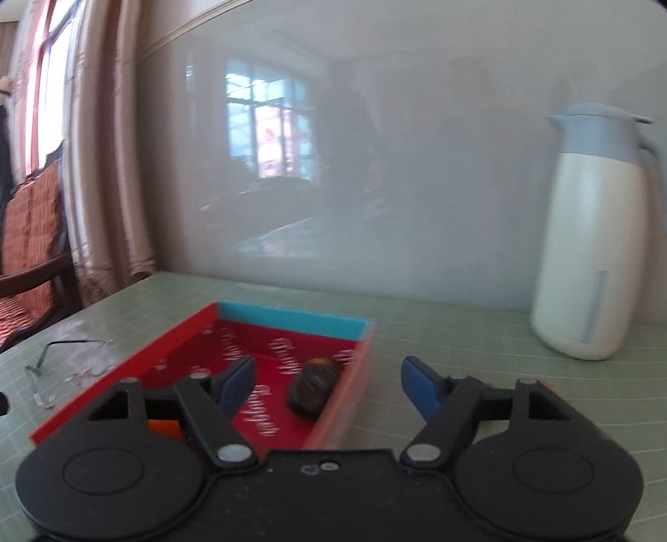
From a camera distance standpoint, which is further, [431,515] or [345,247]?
[345,247]

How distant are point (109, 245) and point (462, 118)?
705 millimetres

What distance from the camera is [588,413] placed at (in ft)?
0.612

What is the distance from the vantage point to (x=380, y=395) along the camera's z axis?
25.4cm

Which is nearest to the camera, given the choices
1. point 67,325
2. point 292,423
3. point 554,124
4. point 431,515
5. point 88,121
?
point 431,515

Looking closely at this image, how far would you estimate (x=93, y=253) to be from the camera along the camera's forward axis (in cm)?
54.4

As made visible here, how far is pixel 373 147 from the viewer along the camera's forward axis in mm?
421

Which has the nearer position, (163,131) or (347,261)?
(347,261)

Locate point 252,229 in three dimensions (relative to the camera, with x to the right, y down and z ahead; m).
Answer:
(-0.141, -0.073, 0.547)

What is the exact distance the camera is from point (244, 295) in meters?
0.471

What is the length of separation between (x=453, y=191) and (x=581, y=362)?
10.42 inches

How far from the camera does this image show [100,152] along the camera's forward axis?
0.519 metres

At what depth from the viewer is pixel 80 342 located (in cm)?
32.5

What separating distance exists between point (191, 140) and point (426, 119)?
0.438m

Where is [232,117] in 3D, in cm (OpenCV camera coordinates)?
(-17.5, -27.1, 49.7)

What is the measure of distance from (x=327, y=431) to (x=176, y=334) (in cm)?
17.2

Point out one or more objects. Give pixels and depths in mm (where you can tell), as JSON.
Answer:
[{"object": "box", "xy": [290, 316], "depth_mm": 289}, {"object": "dark fruit", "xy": [309, 389], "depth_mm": 224}, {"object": "blue lid", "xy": [600, 135]}]

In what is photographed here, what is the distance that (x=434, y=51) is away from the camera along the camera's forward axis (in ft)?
1.116
